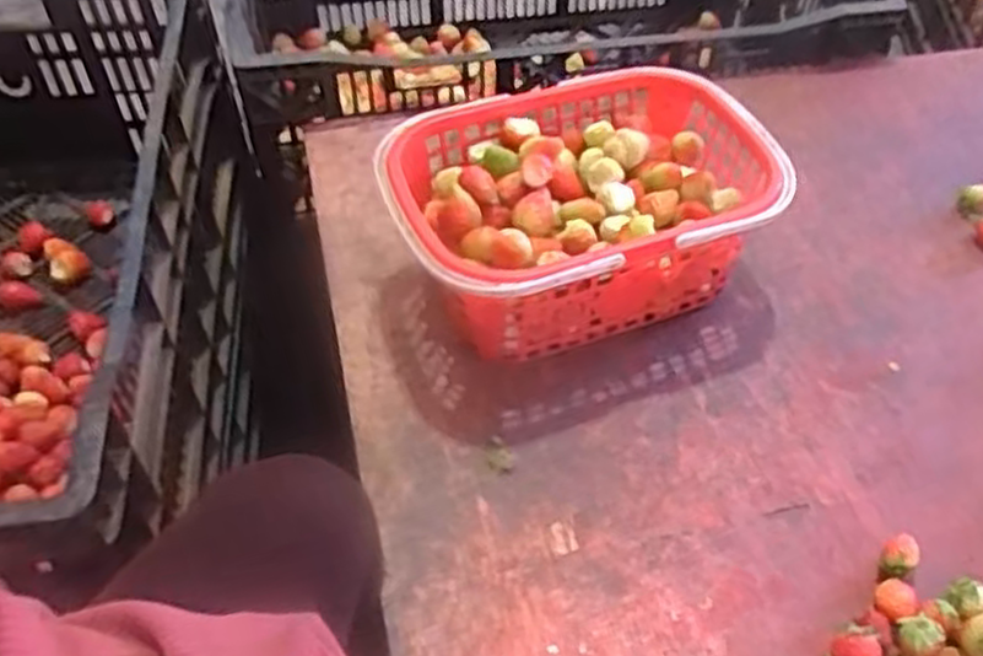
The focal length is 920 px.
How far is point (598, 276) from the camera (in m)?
0.567
